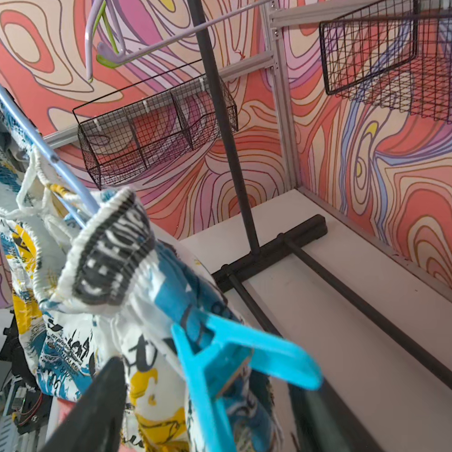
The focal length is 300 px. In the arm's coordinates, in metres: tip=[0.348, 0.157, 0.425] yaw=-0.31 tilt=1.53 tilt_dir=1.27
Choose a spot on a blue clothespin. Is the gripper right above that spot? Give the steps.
Blue clothespin: at (211, 364)
Going straight down, the gripper lands at: (207, 372)
Gap right in the image ≈ 0.004 m
Gap up in the image ≈ -0.007 m, after correcting for the viewing angle (in raw pixels, the point is above the landing spot)
Image right, in the arm's axes = (cos(yaw), sin(yaw)) = (cos(-0.31), sin(-0.31)) = (0.952, -0.305)
Image up, in the arm's axes = (-sin(yaw), cos(yaw)) = (0.305, 0.952)
Move = gap right × image right + gap up × image up = 0.004 × (0.952, -0.305) + (-0.007) × (0.305, 0.952) = (0.002, -0.008) m
Goal = tip + move = (0.348, 0.157) + (0.002, -0.008) = (0.350, 0.149) m
Distance to move = √(0.002² + (-0.008)²) = 0.008 m
Lined up (within 0.02 m)? 0.008 < 0.02, so yes
